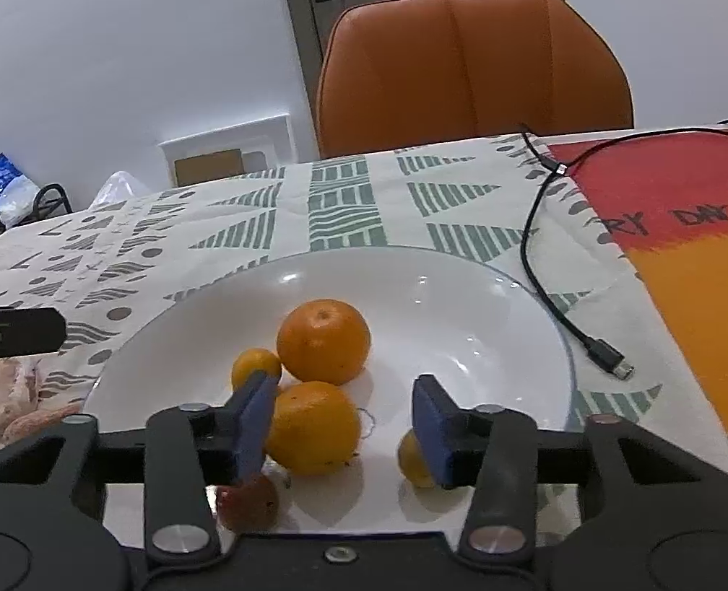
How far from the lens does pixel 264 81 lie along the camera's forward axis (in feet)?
5.347

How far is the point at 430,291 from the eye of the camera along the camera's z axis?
0.870 feet

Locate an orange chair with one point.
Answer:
(470, 67)

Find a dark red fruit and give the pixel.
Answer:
[247, 501]

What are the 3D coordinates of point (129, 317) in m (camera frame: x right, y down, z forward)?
(-0.162, 0.017, 0.348)

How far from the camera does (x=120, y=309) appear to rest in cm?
35.6

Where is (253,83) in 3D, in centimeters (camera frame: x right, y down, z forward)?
(-35.9, -68.9, 163.3)

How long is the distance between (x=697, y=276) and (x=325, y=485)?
0.247 meters

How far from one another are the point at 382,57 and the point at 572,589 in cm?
77.3

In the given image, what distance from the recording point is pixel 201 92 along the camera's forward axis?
164.4 cm

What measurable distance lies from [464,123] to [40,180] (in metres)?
1.742

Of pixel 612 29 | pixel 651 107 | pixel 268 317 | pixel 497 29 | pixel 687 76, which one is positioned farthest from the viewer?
pixel 612 29

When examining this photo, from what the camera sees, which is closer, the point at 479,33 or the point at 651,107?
the point at 479,33

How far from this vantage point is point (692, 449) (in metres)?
0.175

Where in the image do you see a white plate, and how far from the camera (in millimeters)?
(499, 299), 238 millimeters

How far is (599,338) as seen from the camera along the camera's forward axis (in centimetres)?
24.4

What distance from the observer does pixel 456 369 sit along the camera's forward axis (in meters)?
0.240

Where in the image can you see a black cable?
(607, 356)

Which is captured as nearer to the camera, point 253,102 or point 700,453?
point 700,453

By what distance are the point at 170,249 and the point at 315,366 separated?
24.6 centimetres

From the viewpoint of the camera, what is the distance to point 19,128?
168.0cm
